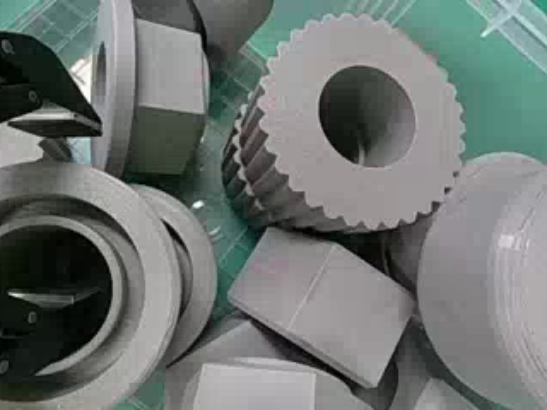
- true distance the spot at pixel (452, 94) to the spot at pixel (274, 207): 106 mm.
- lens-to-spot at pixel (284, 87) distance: 164 mm.
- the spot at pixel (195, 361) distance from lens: 189 mm.
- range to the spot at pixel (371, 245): 223 mm.
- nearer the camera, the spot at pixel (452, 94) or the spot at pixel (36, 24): The spot at pixel (452, 94).
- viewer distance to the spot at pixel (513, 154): 195 mm.
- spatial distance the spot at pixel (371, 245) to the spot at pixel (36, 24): 267 mm.
